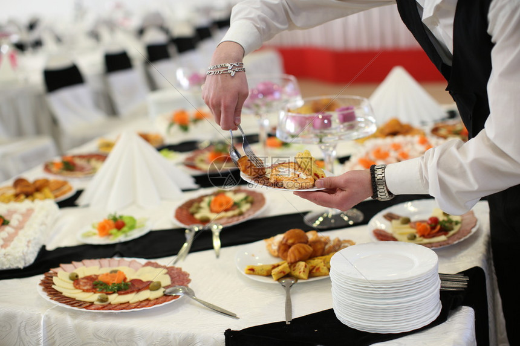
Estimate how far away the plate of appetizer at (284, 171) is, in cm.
144.4
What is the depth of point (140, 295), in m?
1.422
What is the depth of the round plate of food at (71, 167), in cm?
270.7
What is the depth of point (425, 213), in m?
1.669
